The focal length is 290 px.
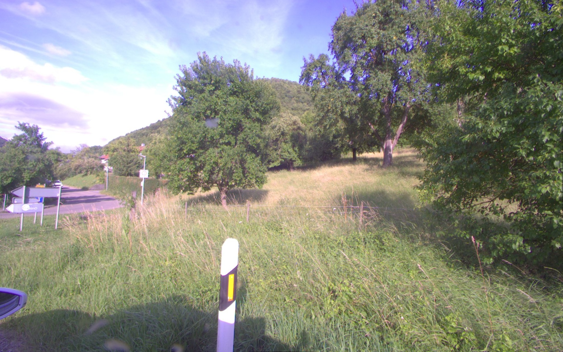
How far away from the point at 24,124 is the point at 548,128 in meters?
31.1

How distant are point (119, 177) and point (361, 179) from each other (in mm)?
35171

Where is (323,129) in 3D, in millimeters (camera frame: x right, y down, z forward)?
(3670, -4399, 25455)

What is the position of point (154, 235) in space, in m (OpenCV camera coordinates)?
(-3.23, 1.30, 7.29)

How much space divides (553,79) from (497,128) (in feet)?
3.73

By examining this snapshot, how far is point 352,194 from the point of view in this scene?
16.6m

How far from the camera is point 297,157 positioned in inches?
1377

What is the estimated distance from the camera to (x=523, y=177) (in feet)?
15.9

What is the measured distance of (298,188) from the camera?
2292 centimetres

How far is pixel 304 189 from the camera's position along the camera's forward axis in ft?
71.9

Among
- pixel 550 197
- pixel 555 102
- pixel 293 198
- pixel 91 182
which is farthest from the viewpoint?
pixel 91 182

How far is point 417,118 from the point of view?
2896 cm

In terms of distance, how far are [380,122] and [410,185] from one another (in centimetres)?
1337

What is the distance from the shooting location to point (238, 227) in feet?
26.0

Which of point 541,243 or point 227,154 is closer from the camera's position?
point 541,243

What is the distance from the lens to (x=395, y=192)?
49.4ft

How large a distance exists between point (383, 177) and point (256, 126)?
1116cm

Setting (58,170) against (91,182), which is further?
(91,182)

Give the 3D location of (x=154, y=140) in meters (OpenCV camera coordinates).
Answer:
(-29.83, -9.19, 67.19)

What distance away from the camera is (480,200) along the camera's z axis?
17.3 feet

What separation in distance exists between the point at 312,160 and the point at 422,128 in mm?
12920

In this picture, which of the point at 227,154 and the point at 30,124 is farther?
the point at 30,124

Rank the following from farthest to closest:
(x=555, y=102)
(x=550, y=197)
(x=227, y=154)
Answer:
(x=227, y=154), (x=550, y=197), (x=555, y=102)
